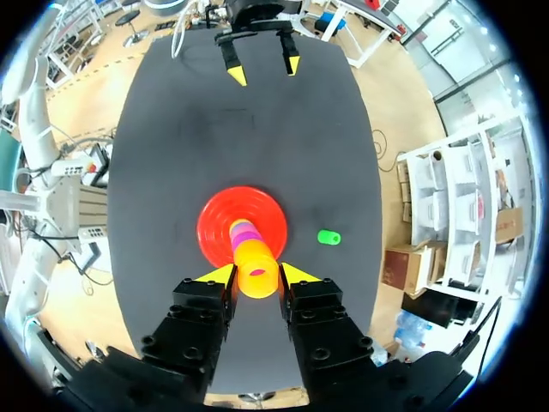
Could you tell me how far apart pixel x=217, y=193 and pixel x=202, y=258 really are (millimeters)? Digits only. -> 132
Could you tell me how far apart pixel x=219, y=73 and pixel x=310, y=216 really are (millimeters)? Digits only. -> 402
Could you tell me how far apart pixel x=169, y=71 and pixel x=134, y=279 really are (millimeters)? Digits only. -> 521
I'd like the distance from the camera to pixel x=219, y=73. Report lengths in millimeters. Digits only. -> 356
